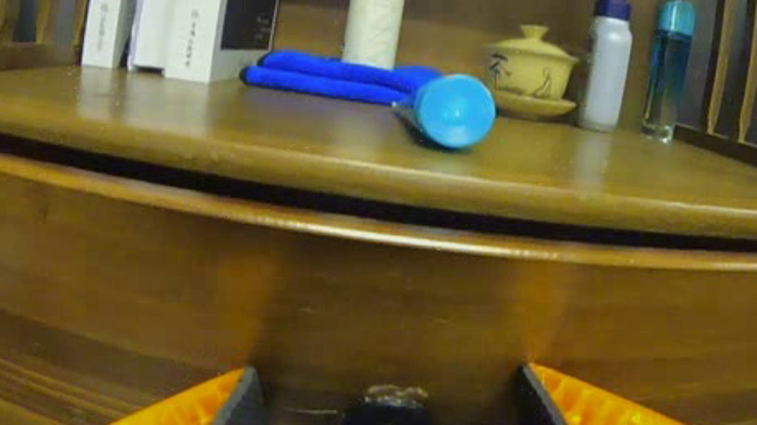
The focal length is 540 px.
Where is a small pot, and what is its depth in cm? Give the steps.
Location: (526, 63)
Opposite edges: (487, 52), (572, 68)
Apparent size = sqrt((572 - 487)^2 + (68 - 52)^2) = 86 px
True size ≈ 6.8 cm
Distance from the camera = focal length * true size / apparent size = 540 * 6.8 / 86 = 42.7 cm
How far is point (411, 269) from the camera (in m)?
0.140
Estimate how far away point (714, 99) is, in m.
0.410
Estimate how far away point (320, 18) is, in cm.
50.7
